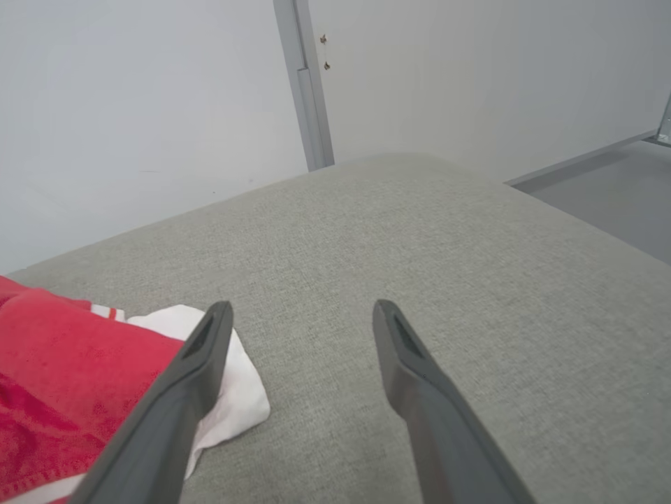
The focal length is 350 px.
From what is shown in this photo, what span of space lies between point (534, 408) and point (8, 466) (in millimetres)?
230

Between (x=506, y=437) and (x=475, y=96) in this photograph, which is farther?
(x=475, y=96)

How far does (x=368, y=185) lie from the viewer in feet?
1.200

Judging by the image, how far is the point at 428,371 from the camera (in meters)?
0.081

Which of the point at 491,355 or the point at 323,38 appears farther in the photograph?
the point at 323,38

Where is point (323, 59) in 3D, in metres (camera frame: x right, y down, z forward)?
(-0.021, -0.319, 0.569)

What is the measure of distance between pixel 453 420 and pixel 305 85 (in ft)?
1.953

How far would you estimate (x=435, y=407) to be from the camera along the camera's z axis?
0.242 ft

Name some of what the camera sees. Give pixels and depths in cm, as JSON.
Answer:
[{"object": "pale wall", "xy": [58, 106], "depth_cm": 40.1}]

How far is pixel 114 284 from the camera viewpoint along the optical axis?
273 mm

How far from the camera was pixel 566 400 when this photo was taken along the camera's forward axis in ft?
0.552

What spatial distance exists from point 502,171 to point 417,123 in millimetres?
312

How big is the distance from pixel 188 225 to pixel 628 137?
4.234 ft

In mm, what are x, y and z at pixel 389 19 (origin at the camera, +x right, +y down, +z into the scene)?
(91, -394, 590)

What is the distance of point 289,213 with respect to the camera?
33.4 cm

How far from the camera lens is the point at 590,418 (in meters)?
0.162

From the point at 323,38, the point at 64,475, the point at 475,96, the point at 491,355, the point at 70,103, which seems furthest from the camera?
the point at 475,96

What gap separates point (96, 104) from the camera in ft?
1.381
